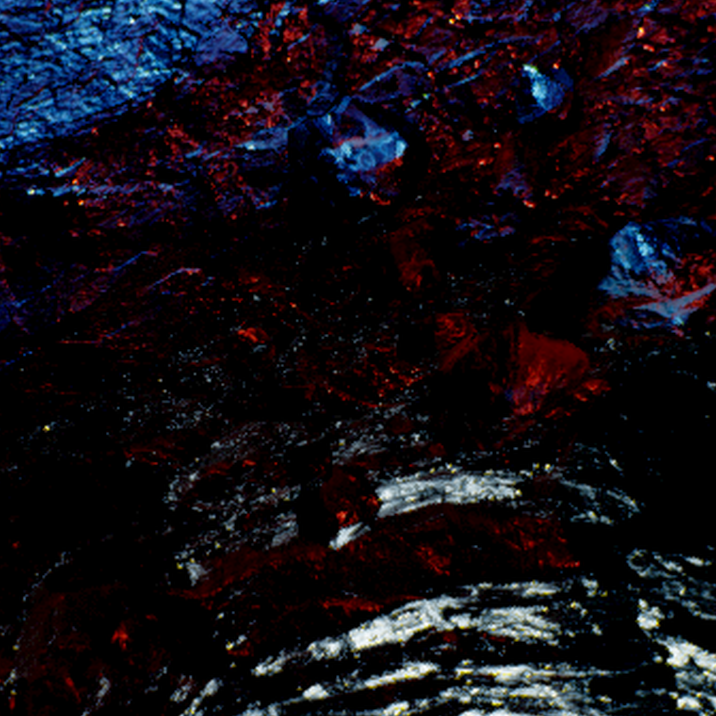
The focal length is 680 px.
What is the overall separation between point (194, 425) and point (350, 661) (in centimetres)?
191

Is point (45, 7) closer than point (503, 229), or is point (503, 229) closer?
point (45, 7)

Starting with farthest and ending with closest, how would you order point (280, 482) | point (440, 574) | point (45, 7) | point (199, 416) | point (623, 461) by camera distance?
point (440, 574) > point (623, 461) > point (280, 482) > point (199, 416) > point (45, 7)

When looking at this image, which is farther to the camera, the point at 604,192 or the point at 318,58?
the point at 604,192

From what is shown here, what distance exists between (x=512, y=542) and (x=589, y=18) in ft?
6.59

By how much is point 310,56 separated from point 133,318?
0.54 meters

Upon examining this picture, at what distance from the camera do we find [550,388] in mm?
1469

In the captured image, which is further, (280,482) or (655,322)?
(280,482)

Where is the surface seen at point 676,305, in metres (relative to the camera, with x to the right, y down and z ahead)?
(0.55, -0.09, 1.24)

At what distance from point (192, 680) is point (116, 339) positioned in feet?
7.45

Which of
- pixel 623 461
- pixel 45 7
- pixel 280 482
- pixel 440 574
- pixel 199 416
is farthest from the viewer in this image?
pixel 440 574

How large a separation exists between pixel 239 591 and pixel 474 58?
7.10 feet

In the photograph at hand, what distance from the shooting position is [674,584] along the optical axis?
8.69 ft

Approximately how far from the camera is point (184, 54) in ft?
3.29

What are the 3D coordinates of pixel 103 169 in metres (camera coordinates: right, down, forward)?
(-0.41, -0.31, 1.06)

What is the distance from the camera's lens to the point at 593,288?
127 cm

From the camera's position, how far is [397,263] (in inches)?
47.9

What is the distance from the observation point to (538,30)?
1.04m

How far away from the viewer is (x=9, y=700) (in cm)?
239

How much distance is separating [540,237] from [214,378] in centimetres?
70

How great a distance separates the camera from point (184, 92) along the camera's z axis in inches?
40.2

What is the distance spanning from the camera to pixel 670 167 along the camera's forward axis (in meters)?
1.20

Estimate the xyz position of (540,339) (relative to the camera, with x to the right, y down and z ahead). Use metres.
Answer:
(0.37, -0.04, 1.46)
